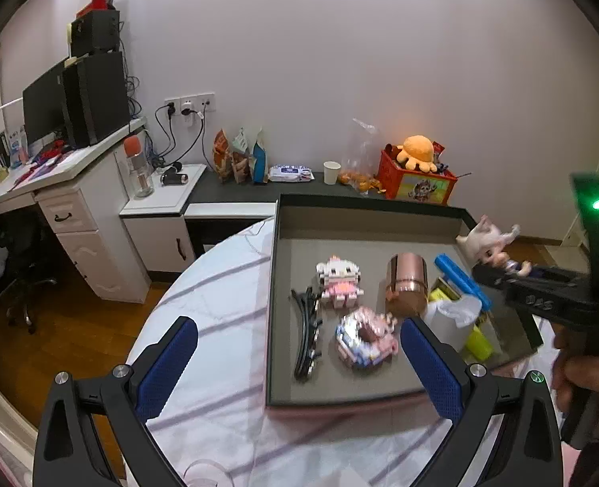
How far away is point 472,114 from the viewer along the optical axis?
91.1 cm

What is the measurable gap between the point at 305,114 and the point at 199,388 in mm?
1060

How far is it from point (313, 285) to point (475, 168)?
1417 millimetres

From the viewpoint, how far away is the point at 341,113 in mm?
964

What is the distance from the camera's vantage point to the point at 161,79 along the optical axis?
79.6 cm

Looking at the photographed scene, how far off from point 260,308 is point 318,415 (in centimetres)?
12.1

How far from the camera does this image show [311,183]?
1.071 meters

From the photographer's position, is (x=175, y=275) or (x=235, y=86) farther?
(x=175, y=275)

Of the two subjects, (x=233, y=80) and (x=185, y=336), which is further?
(x=233, y=80)

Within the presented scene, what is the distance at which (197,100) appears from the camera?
35.03 inches

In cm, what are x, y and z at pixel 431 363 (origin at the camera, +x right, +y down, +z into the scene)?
(5.0, 4.5, 7.5)

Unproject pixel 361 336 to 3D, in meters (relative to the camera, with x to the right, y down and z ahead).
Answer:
(0.055, 0.082, 0.200)

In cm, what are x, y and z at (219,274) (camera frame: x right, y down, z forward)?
(-9.2, 3.6, 27.1)

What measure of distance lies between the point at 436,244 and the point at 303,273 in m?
0.212

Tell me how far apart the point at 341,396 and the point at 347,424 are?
0.086ft

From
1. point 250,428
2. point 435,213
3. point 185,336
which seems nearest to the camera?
point 185,336

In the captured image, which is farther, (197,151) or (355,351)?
(197,151)

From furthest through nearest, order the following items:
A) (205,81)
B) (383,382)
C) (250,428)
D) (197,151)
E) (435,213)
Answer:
(197,151) > (205,81) > (435,213) > (383,382) > (250,428)

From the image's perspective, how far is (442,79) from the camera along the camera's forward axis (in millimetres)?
816

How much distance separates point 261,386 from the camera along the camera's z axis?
18.3 centimetres

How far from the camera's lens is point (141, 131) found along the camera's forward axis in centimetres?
91.1

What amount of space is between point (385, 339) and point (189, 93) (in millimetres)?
1156

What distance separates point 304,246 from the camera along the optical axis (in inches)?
12.23
